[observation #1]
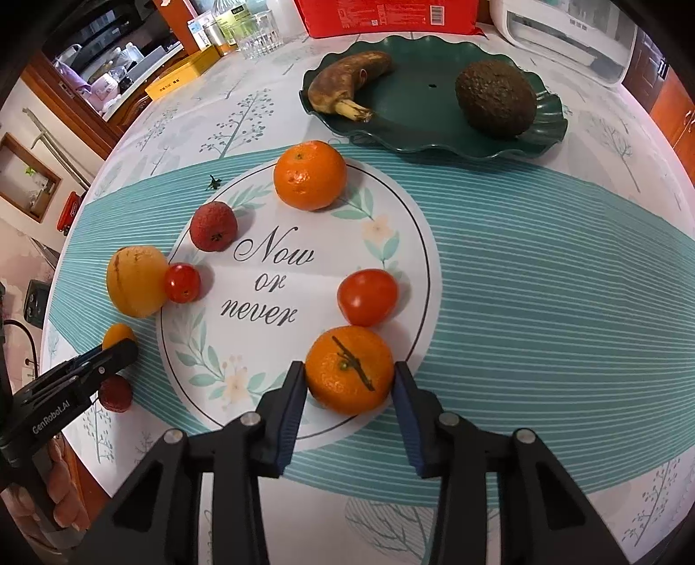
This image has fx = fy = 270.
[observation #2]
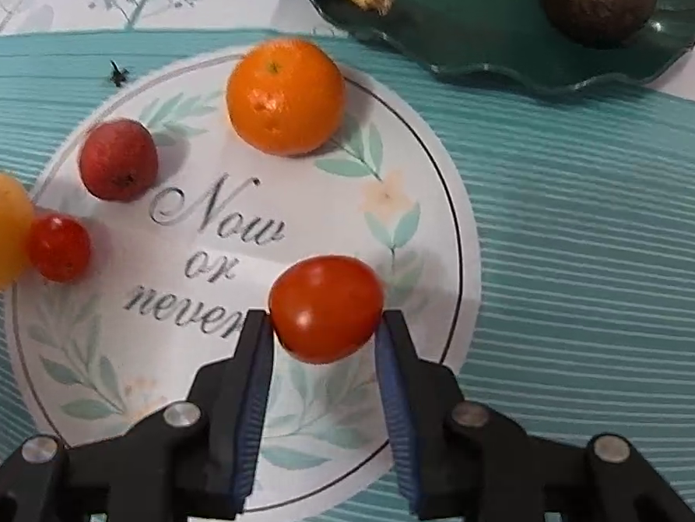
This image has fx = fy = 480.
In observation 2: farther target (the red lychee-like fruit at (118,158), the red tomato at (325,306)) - the red lychee-like fruit
